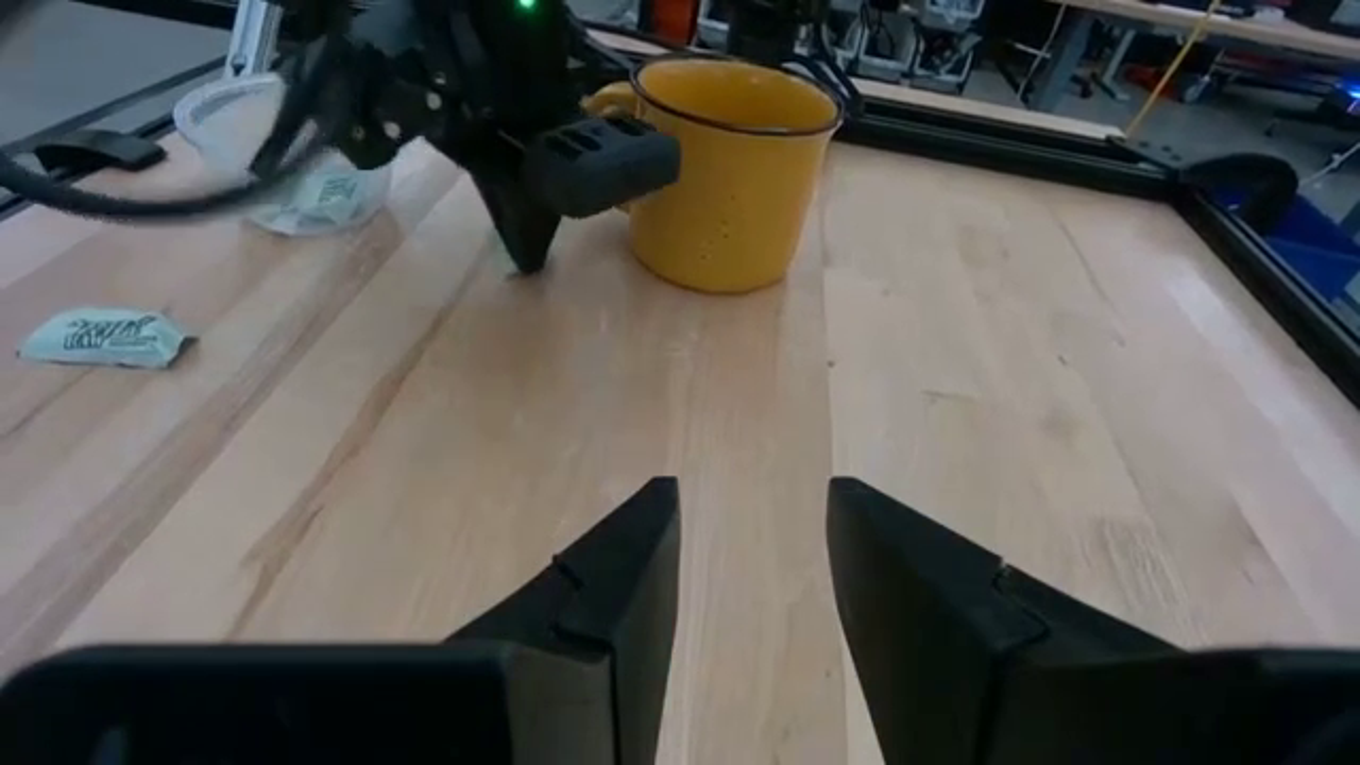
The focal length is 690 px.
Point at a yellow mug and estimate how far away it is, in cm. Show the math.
Location: (702, 222)
Opposite edges: (657, 272), (731, 59)
Apparent span = sqrt((731 - 657)^2 + (272 - 59)^2) = 225 px
Real span ≈ 12.3 cm
Distance from the camera = focal length * real span / apparent span = 690 * 12.3 / 225 = 37.7 cm
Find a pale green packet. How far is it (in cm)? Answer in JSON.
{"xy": [88, 336], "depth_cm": 28.2}
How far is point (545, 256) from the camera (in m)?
0.361
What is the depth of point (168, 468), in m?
0.248
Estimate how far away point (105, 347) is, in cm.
28.1
